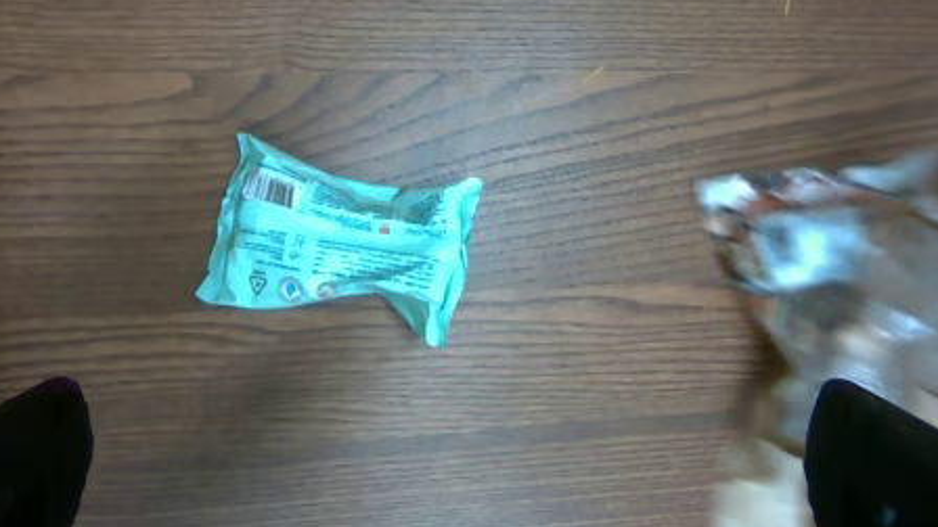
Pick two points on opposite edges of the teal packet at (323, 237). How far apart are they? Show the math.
Actual size ≈ 12.3 cm
Edge pixels: (220, 217), (467, 265)
Apparent size = sqrt((467 - 220)^2 + (265 - 217)^2) = 252 px
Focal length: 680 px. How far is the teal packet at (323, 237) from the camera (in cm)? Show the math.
Distance = focal length * actual size / apparent size = 680 * 12.3 / 252 = 33.2 cm
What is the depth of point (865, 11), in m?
0.418
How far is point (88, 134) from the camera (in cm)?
34.1
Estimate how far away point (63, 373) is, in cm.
33.1
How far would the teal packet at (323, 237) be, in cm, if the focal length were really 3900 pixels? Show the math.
Distance = focal length * actual size / apparent size = 3900 * 12.3 / 252 = 190.4 cm
